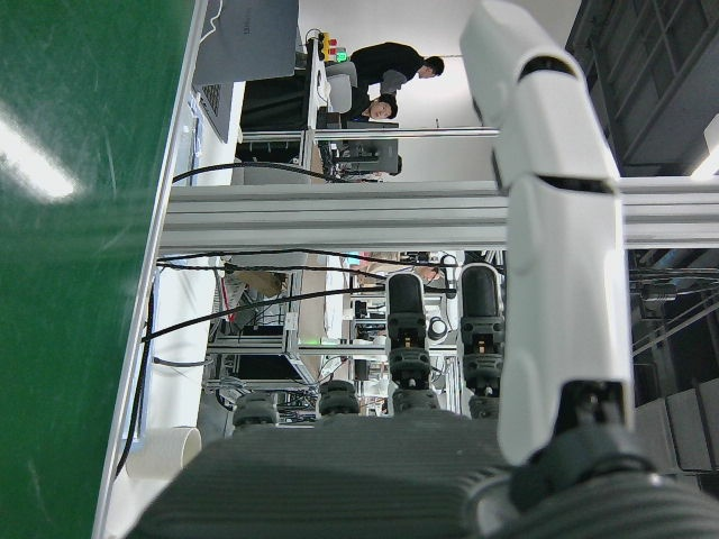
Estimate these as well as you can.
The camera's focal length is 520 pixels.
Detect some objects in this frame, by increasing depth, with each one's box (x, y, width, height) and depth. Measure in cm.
white paper roll: [126, 427, 75, 52]; 83.7 cm
gray laptop: [193, 0, 106, 143]; 110.4 cm

